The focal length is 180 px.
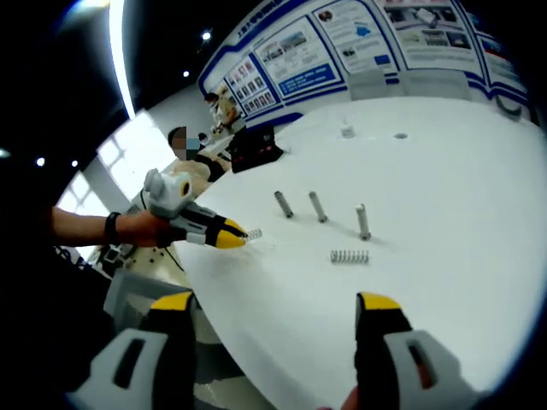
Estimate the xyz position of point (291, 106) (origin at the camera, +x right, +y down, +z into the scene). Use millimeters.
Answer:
(251, -1704, 2546)

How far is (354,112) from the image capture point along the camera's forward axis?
2.255 ft

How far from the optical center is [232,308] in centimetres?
24.1

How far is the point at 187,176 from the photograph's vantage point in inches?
10.64

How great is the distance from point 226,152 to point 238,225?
2.00 metres

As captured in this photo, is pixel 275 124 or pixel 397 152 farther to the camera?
pixel 275 124

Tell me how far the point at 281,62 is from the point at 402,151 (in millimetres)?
2595

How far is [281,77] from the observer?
2.18 meters

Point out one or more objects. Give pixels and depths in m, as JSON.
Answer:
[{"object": "loose spring", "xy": [349, 255], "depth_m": 0.219}]

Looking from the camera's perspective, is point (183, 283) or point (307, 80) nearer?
point (183, 283)

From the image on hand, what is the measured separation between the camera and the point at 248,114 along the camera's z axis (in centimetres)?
336.7

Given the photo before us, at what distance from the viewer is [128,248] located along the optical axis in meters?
2.96

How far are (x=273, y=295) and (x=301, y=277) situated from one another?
0.157ft

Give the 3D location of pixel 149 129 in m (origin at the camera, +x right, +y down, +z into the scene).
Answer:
(-3.010, -1.958, 3.164)

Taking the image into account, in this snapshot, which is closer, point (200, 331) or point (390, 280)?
point (390, 280)

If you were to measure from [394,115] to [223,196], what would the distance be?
0.69 metres

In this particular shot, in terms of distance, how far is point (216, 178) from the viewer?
111.6 cm

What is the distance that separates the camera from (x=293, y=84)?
85.95 inches
